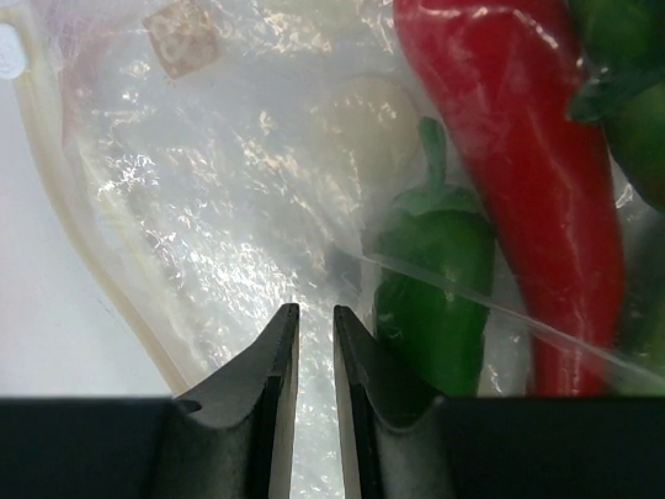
Q1. Who's closer to the camera, point <479, 375> or point <507, 14>?
A1. Point <507, 14> is closer.

Q2. Can you see whether the red chili at pixel <512, 125> or point <90, 3> is farther from the camera?
A2. Farther: point <90, 3>

Q3. distance from point <388, 253> to the red chili at pixel <512, 125> (inches)?
A3. It comes to 1.6 in.

Q4. Point <507, 14> to point <90, 3>, how far (inches)?
A4. Around 5.1 in.

Q5. Next: point <227, 238> or point <536, 185>, which is closer to the camera?
A5. It looks like point <536, 185> is nearer.

Q6. What distance separates point <72, 293> from the camera (inches)?
A6. Close to 8.0 in.

